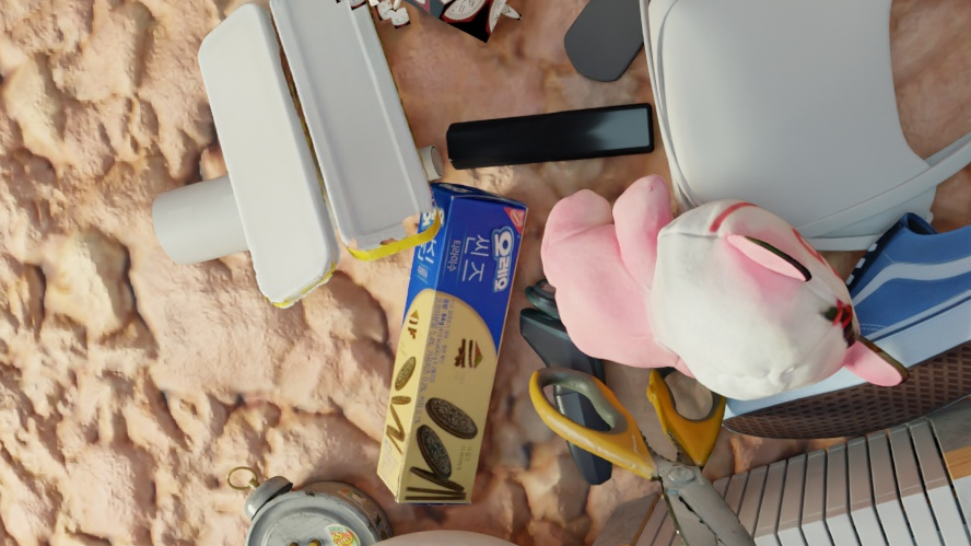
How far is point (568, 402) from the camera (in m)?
0.647
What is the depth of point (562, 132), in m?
0.645
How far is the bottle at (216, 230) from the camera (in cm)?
67.2
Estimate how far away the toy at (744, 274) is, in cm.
55.5
